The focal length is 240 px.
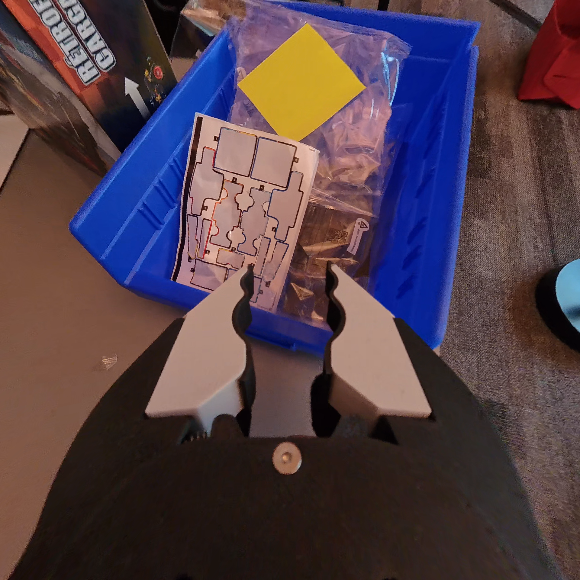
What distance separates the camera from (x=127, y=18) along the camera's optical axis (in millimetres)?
146

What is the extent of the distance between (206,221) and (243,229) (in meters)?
0.031

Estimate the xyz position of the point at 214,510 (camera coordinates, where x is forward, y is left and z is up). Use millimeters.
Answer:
(42, 13, -39)

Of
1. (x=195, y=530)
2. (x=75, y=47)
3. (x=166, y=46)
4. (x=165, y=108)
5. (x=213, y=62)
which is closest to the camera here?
(x=195, y=530)

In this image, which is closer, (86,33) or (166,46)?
(86,33)

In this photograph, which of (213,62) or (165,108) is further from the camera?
(213,62)

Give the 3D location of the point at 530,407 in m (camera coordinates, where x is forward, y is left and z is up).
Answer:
(0.819, -0.808, -0.394)

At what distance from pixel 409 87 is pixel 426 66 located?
0.78 inches

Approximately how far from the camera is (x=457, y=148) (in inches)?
6.20

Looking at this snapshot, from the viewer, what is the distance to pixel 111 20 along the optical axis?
0.141 meters

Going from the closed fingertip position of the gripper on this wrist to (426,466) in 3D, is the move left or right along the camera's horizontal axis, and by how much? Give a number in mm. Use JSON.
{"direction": "right", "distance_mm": 27}

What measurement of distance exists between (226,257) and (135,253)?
0.069 meters

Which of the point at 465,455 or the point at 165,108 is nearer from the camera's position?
the point at 465,455

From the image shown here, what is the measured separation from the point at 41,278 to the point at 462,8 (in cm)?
285.2

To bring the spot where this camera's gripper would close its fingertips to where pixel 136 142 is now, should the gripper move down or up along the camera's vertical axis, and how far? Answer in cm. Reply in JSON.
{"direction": "up", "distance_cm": 8.7}

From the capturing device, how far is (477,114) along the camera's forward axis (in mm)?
1317

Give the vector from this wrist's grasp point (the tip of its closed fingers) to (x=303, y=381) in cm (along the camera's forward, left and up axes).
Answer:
(5.2, -1.1, -9.2)

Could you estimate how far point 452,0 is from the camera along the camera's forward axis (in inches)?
68.76

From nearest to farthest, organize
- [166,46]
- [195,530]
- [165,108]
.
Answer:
[195,530]
[165,108]
[166,46]

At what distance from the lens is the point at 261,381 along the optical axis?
206mm

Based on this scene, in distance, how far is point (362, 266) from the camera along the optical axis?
0.231 meters

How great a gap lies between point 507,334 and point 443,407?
1148 millimetres

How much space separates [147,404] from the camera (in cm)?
6.3

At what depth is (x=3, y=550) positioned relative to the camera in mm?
171

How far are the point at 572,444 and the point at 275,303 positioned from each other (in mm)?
1177

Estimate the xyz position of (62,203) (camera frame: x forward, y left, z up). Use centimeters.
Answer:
(28.3, 26.5, 10.1)

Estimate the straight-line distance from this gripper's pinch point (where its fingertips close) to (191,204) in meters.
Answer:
0.117
